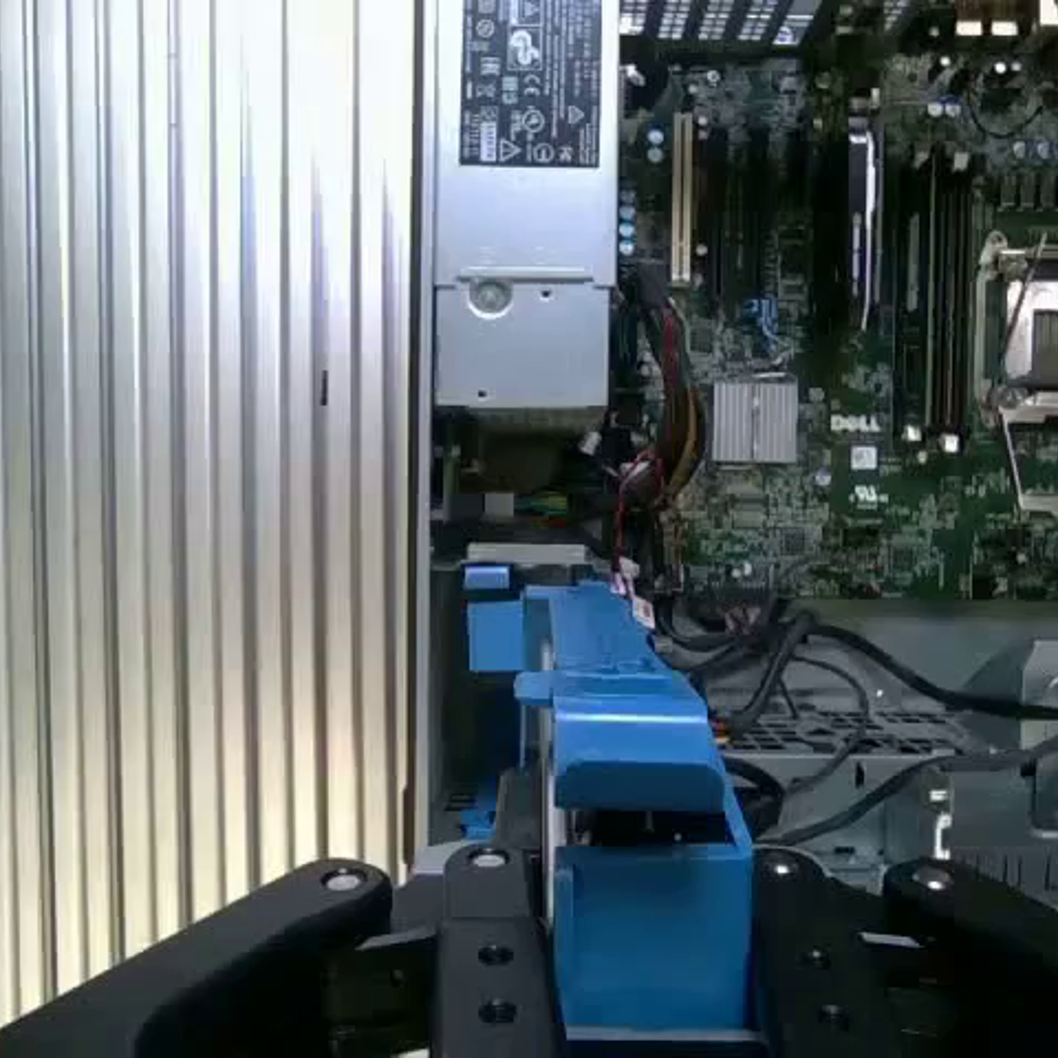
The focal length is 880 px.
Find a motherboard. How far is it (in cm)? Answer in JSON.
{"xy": [935, 263], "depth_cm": 44.4}
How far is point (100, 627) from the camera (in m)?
0.48
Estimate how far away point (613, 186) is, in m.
0.32
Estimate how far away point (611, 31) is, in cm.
31.7
